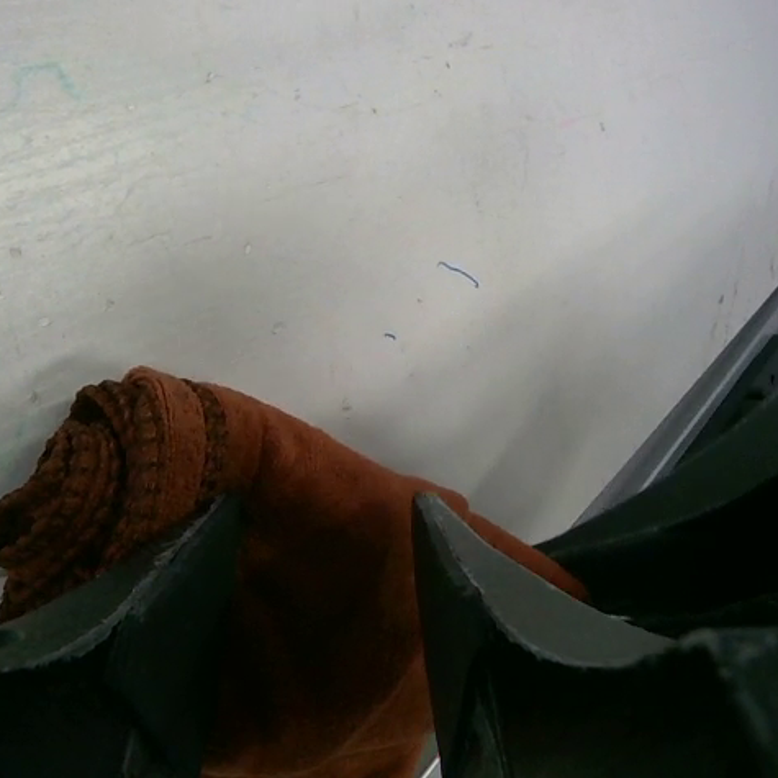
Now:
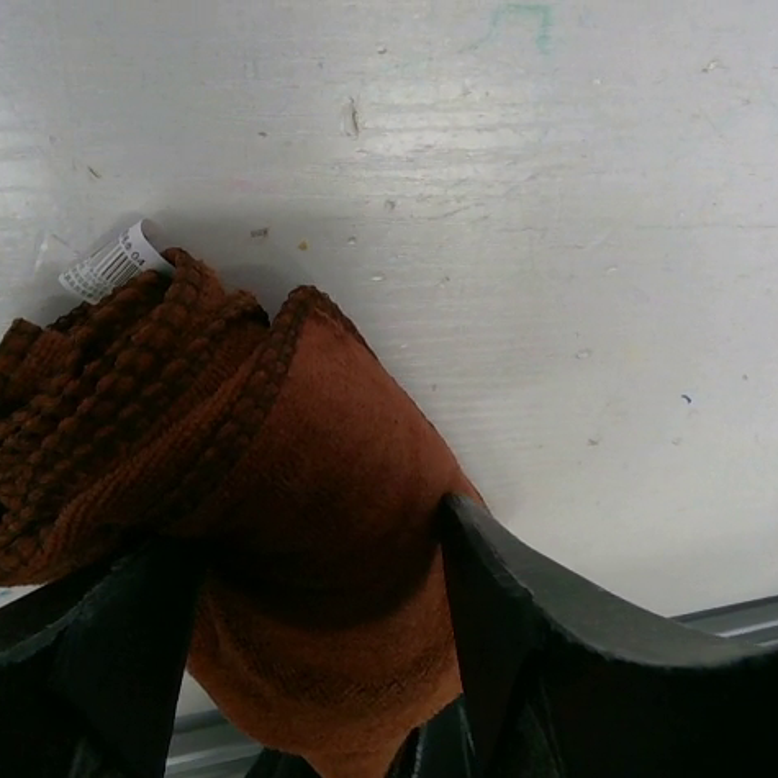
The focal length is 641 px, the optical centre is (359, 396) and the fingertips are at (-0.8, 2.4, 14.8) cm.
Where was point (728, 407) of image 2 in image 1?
[427, 330]
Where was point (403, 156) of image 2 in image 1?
[3, 206]
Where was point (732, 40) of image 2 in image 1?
[213, 57]
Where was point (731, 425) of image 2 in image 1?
[441, 345]
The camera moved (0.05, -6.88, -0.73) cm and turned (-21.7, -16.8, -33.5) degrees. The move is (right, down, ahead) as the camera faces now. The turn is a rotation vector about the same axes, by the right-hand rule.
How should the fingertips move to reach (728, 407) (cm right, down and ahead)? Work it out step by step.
Same point in image 1: (427, 330)
Lens distortion: small
Without the rotation = (427, 330) rotated by (21.7, 16.8, 33.5) degrees = (749, 180)
Shift in y = 180 − 407 = -227 px
Pixels from centre = 180 − 396 = -216 px
Depth = (focal length × move down − pixels from centre × move ahead) / shift = (641 × (-6.88) − (-216) × (-0.73)) / (-227) = (-4410.08 − 157.68) / (-227) = -4567.76 / (-227) = 20.1 cm
Right of the camera = (x − centre x) × depth / focal length = (728 − 359) × 20.1 / 641 = 11.6 cm
Down from the camera = (y − centre y) × depth / focal length = (407 − 396) × 20.1 / 641 = 0.3 cm
Offset = (right, down, depth) − fingertips = (11.6, 0.3, 20.1) − (-0.8, 2.4, 14.8) = (12.4, -2.1, 5.3) cm
Would the fingertips close on that exact spot? no
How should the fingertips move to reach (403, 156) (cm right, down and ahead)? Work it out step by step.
Same point in image 1: (3, 206)
Lens distortion: small
Without the rotation = (3, 206) rotated by (21.7, 16.8, 33.5) degrees = (412, -215)
Shift in y = -215 − 156 = -371 px
Pixels from centre = -215 − 396 = -611 px
Depth = (focal length × move down − pixels from centre × move ahead) / shift = (641 × (-6.88) − (-611) × (-0.73)) / (-371) = (-4410.08 − 446.03) / (-371) = -4856.11 / (-371) = 13.1 cm
Right of the camera = (x − centre x) × depth / focal length = (403 − 359) × 13.1 / 641 = 0.9 cm
Down from the camera = (y − centre y) × depth / focal length = (156 − 396) × 13.1 / 641 = -4.9 cm
Offset = (right, down, depth) − fingertips = (0.9, -4.9, 13.1) − (-0.8, 2.4, 14.8) = (1.7, -7.3, -1.7) cm
Would the fingertips close on that exact spot? no
